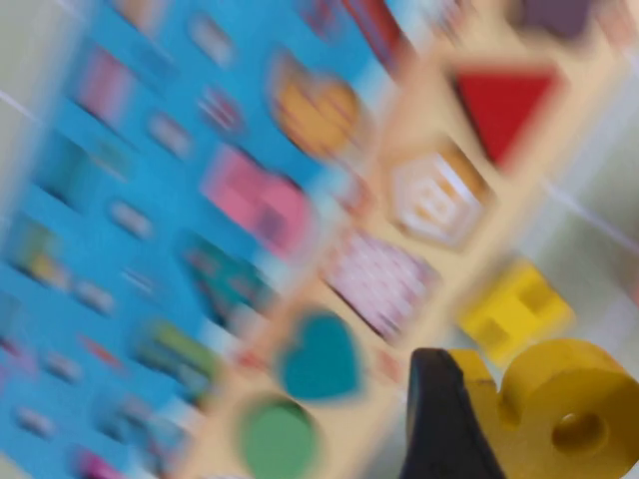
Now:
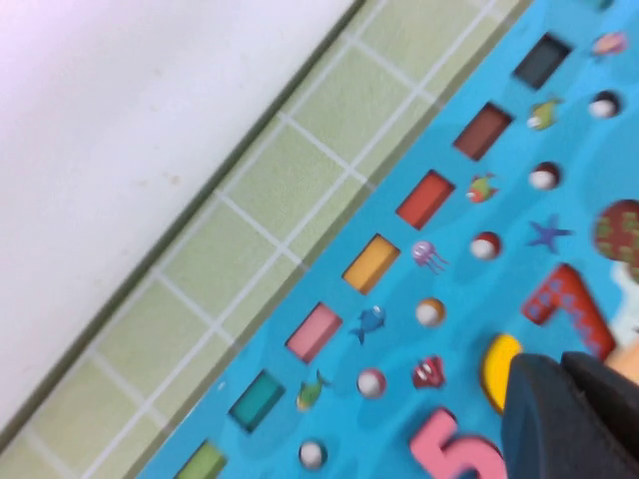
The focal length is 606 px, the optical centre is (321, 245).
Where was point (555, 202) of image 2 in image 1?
out of view
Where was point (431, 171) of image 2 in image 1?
out of view
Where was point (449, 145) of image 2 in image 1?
out of view
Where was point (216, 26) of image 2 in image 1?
out of view
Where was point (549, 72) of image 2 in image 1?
out of view
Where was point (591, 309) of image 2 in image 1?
[394, 33]
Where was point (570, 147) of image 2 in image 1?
out of view
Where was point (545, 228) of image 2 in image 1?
out of view
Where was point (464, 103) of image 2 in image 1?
out of view
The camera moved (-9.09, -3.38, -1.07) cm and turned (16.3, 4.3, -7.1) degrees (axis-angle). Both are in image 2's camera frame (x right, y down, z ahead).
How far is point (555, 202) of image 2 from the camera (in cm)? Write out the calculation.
Match in image 1: out of view, so can't triangulate
Depth ≈ 24.6 cm
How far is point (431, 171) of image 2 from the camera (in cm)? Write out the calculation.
Match in image 1: out of view, so can't triangulate
Depth ≈ 25.9 cm
